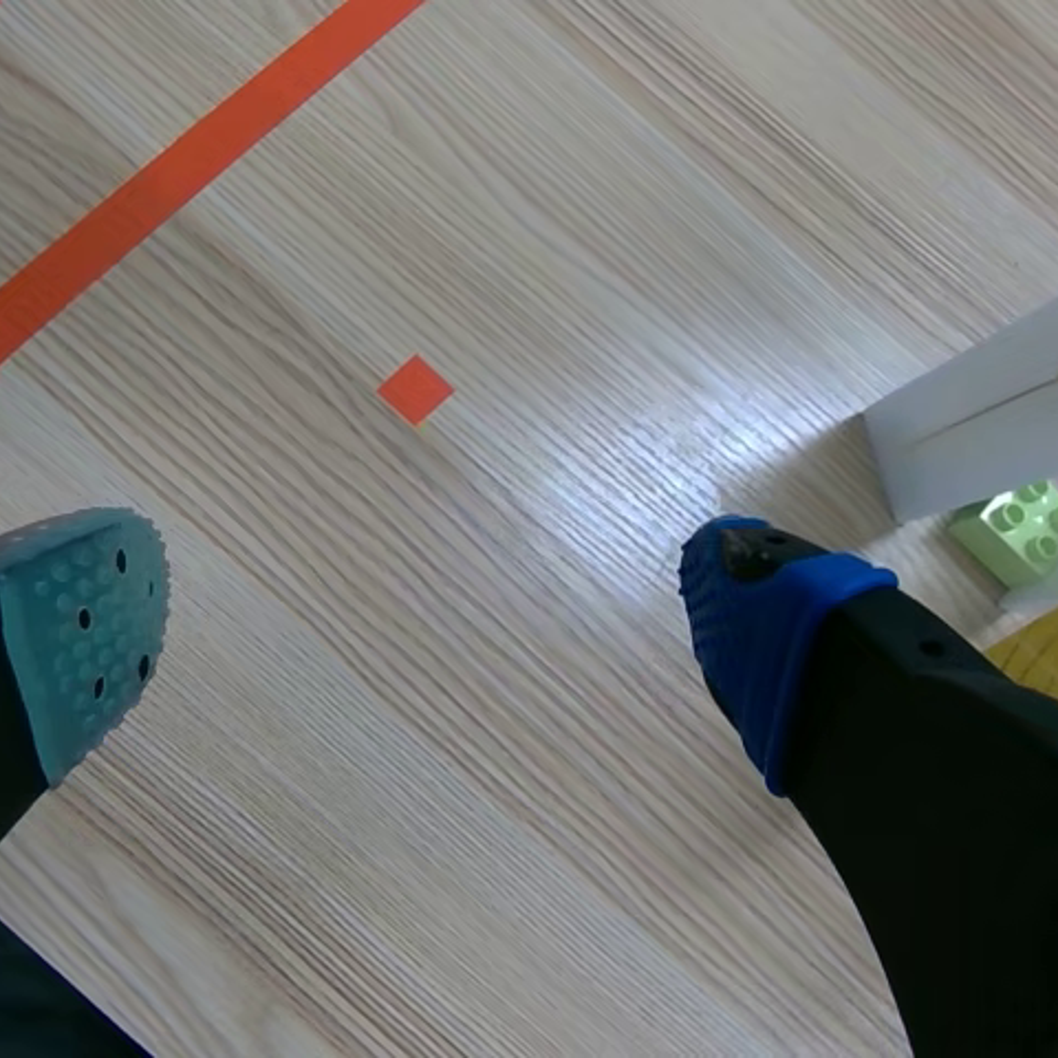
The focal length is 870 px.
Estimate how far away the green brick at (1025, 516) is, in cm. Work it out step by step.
Physical size ≈ 3.7 cm
Endpoints: (982, 564), (1054, 486)
Size in pixels = √((1054 - 982)² + (564 - 486)²) = 106 px
Depth = focal length · physical size / size in pixels = 870 · 3.7 / 106 = 30.4 cm
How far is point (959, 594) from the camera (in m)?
0.330
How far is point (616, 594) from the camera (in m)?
0.308
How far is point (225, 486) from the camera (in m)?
0.292
